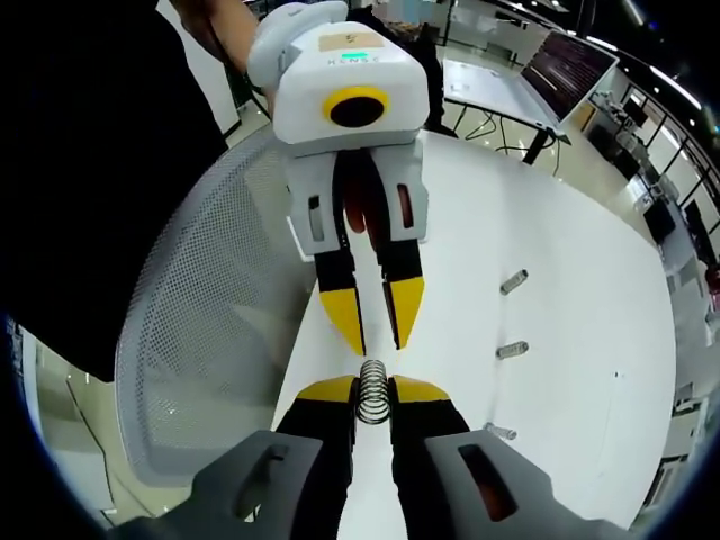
> Which is nearer to the camera, would you say: the spot at pixel (503, 430) or the spot at pixel (304, 397)?
It's the spot at pixel (304, 397).
> Is the spot at pixel (437, 300) more than 75cm from where the picture was taken? True or false?
false
> What distance separates the spot at pixel (493, 230) from the camera in centimeters?
The camera is 35.7cm from the spot at pixel (493, 230).
> Does the spot at pixel (434, 278) lie farther from the camera than the spot at pixel (390, 124)? True or false?
true
> How far away does the spot at pixel (282, 318) sit from the point where this was shot in centimeters?
37.9cm, roughly.
> How far is it from the spot at pixel (282, 318) over to the spot at pixel (503, 430) in centimeters?
Somewhere around 36.3cm.
